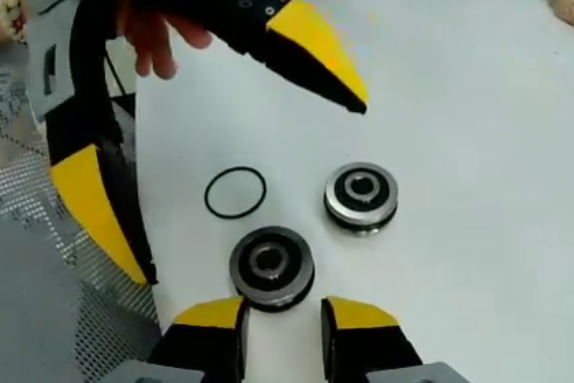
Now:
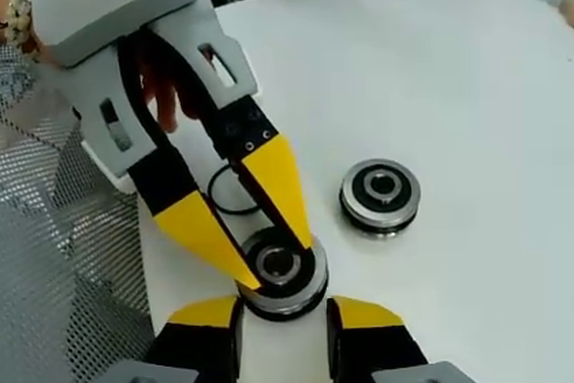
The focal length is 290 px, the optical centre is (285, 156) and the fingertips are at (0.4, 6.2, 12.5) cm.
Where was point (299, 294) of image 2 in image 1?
[288, 287]
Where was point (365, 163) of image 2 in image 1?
[346, 167]
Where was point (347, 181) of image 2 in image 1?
[330, 184]
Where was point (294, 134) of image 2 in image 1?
[279, 141]
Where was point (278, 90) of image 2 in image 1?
[264, 98]
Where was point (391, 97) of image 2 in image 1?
[373, 101]
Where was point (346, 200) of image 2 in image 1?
[329, 201]
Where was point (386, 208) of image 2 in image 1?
[366, 207]
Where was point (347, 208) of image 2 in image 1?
[330, 209]
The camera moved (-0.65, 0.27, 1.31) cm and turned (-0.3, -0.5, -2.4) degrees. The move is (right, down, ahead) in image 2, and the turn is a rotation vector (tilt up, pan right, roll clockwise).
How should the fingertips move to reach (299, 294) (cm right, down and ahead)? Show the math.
In image 1: (288, 287)
Lens distortion: too large to triangulate
Estimated depth ≈ 11.1 cm
Right of the camera ≈ 0.6 cm
Down from the camera ≈ 5.8 cm
Offset = (right, down, depth) - fingertips = (0.6, 5.8, 11.1) - (0.4, 6.2, 12.5) = (0.2, -0.4, -1.4) cm
Between the fingers? yes
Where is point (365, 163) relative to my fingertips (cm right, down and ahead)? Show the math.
In image 1: (346, 167)
Lens distortion: too large to triangulate
Estimated depth ≈ 15.6 cm
Right of the camera = (x - centre x) * depth / focal length = (365 - 285) * 15.6 / 290 = 4.3 cm
Down from the camera = (y - centre y) * depth / focal length = (163 - 156) * 15.6 / 290 = 0.4 cm
Offset = (right, down, depth) - fingertips = (4.3, 0.4, 15.6) - (0.4, 6.2, 12.5) = (3.9, -5.8, 3.1) cm
Between the fingers? no
